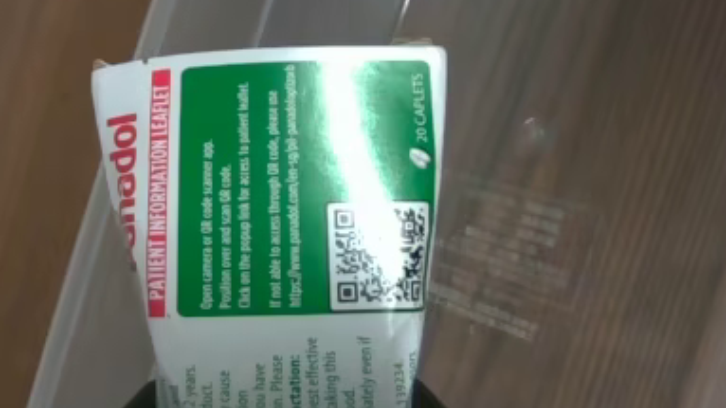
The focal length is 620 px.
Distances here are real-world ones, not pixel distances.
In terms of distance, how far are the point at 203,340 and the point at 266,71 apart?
0.037 m

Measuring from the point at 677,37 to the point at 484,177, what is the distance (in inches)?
2.60

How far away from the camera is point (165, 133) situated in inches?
3.25

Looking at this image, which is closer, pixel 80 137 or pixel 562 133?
pixel 562 133

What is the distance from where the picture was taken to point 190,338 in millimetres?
78

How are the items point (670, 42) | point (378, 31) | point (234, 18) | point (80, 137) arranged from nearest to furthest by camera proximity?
1. point (670, 42)
2. point (378, 31)
3. point (234, 18)
4. point (80, 137)

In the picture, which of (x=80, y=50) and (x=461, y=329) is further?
(x=80, y=50)

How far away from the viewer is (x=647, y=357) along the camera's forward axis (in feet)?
0.573

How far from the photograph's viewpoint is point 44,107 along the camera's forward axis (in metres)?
0.324

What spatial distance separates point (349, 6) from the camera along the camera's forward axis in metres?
0.237

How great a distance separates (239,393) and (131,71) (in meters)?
0.047

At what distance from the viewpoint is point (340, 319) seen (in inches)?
3.11

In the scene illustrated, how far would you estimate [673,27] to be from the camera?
0.605 ft

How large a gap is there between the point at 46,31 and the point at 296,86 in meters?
0.317

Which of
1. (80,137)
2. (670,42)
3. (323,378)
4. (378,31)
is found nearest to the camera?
(323,378)

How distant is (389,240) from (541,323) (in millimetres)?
121

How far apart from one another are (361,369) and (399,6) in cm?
17.6

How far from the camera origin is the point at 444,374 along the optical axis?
199 mm

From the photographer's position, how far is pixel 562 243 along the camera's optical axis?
0.189 m

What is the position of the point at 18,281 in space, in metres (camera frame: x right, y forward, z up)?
(-0.186, 0.312, -0.042)

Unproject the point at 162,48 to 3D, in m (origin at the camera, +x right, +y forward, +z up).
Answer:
(-0.097, 0.287, 0.075)

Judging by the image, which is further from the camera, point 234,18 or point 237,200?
point 234,18

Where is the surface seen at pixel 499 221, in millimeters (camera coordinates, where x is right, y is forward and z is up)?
(42, 198, -5)
